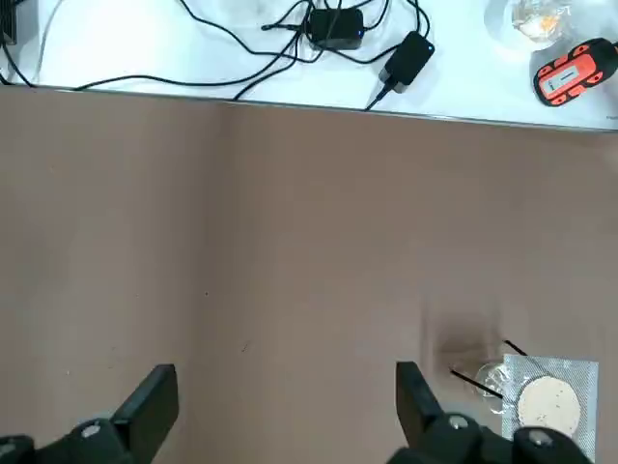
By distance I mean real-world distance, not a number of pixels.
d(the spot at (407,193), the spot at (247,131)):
0.272 metres
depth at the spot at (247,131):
0.589 metres
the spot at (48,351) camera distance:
0.541 metres
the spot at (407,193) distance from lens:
0.601 metres
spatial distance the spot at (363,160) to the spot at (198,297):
0.333 metres
